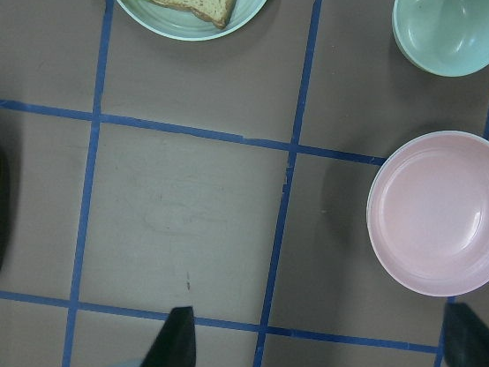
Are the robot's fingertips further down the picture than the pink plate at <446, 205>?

Yes.

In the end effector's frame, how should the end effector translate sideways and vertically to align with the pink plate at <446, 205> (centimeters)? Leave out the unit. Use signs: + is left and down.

(-19.3, 3.4)

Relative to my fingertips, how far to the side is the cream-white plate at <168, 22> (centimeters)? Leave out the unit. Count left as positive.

15.3

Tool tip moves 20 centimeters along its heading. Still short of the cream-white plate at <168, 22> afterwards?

Yes.

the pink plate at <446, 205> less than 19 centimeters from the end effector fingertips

No.

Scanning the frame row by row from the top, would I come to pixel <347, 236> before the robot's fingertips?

Yes.

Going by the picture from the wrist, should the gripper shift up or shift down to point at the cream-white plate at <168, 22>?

up

